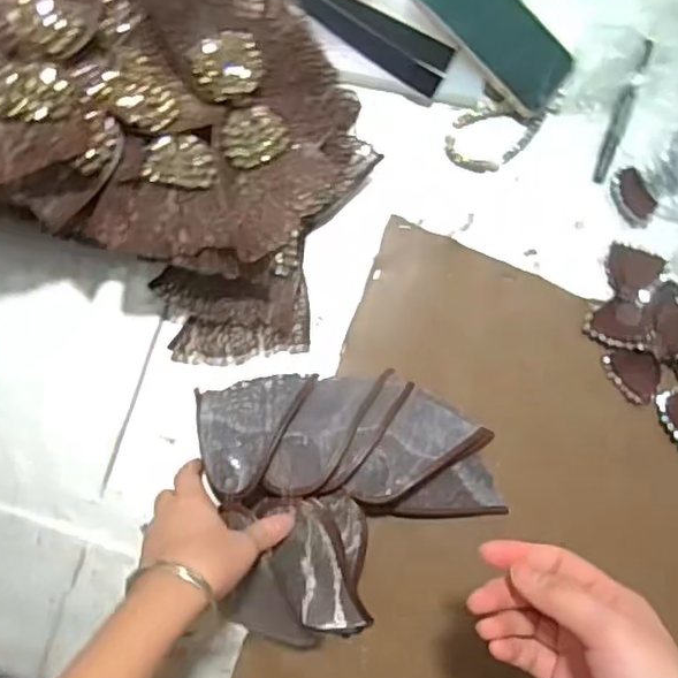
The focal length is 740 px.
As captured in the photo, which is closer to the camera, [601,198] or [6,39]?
[6,39]

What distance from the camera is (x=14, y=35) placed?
19.71 inches

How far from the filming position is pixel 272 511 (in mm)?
568

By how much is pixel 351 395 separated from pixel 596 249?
26.2cm

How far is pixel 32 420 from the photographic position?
610 millimetres

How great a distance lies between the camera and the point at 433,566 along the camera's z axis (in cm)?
61.1

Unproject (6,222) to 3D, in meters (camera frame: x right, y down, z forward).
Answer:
(-0.276, -0.096, 0.620)

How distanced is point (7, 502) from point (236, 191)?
1.023 ft

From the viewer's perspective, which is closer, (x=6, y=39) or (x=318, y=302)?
(x=6, y=39)

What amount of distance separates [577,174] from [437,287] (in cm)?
16.8

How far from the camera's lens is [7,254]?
0.618 m

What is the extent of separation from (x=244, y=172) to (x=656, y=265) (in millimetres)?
372

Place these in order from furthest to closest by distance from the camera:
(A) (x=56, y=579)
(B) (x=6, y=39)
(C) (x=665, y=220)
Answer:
1. (C) (x=665, y=220)
2. (A) (x=56, y=579)
3. (B) (x=6, y=39)

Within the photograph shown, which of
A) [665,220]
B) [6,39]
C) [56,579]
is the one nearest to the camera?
[6,39]

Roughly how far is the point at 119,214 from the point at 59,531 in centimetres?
26.6

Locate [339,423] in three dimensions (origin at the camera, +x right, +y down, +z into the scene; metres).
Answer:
(0.000, 0.066, 0.583)

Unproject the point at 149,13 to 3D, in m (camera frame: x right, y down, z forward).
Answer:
(-0.132, -0.227, 0.517)

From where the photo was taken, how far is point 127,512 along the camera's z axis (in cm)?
60.5

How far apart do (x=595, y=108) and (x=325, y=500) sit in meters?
0.422

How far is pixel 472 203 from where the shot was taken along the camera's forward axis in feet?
2.143

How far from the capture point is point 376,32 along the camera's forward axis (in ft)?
2.098

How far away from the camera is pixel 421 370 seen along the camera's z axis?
2.101 feet
